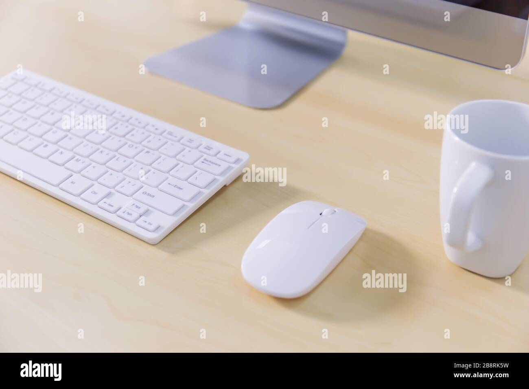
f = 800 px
Q: what is distance of the spot at (509, 28) to the camera
Tell me briefly.
A: Roughly 66.2cm from the viewpoint.
Q: depth of the mug handle
Tell me briefly.
A: Estimated at 55.3cm.
Q: What is the distance between the camera and the enter key seen at (179, 189)? Tell me briefly.
A: The enter key seen at (179, 189) sits about 65.7cm away.
Q: Could you figure out which of the keyboard key seen at (158, 200) and the monitor stand seen at (255, 57) is farther away? Tell me briefly.
A: The monitor stand, it's more distant.
